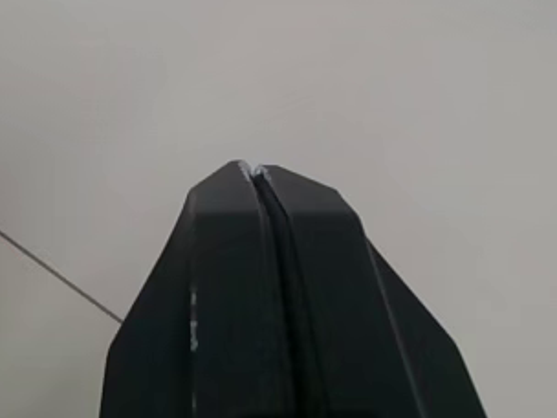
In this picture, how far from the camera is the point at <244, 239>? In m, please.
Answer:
0.072 meters
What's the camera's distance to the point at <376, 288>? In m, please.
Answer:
0.070 meters
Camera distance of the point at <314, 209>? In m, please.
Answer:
0.077 meters
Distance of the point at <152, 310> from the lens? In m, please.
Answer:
0.070 meters
